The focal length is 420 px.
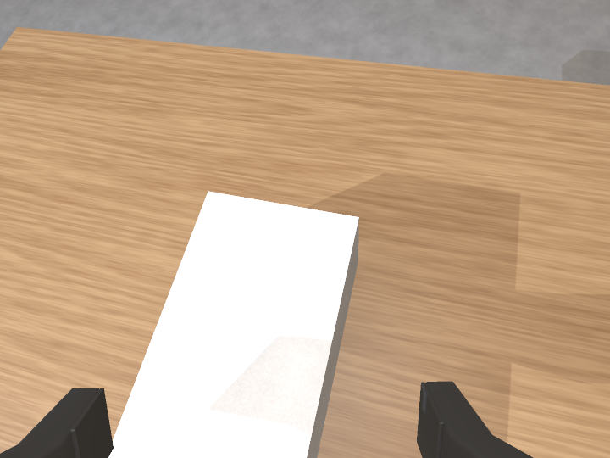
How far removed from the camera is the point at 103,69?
26.7 centimetres

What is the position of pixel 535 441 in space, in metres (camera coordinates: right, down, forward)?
(0.086, 0.080, 0.158)

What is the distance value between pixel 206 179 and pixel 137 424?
0.415 ft

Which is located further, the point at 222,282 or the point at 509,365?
the point at 509,365

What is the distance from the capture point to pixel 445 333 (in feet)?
0.58

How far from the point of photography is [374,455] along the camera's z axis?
16.2 centimetres

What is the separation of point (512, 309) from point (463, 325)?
0.02 meters

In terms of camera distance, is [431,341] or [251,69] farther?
[251,69]

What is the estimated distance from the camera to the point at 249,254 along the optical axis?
0.500 feet

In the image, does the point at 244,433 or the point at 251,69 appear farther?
the point at 251,69

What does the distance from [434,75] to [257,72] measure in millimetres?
102

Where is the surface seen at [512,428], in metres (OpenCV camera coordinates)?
(0.079, 0.076, 0.161)

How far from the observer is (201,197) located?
21.9 cm

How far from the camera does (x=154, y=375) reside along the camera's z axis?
138 millimetres

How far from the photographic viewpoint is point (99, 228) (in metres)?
0.22

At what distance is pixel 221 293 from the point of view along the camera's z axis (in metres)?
0.15

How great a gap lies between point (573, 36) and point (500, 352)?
1310mm

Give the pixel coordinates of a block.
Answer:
(246, 336)
